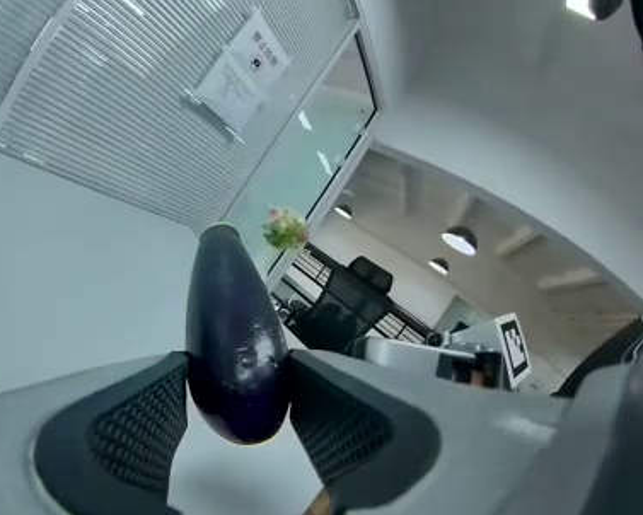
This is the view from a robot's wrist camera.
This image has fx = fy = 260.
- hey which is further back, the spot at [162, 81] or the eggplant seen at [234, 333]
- I think the spot at [162, 81].
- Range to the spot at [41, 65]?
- 32.0 cm from the camera.
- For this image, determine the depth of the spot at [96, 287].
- The depth is 34.3 cm.
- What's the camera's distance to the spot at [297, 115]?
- 136.9 cm from the camera.
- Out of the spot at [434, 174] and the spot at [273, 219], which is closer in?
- The spot at [273, 219].
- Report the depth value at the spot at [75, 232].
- It's about 40.5 cm away.
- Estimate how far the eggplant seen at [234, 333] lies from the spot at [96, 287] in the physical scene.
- The distance is about 42.5 cm.
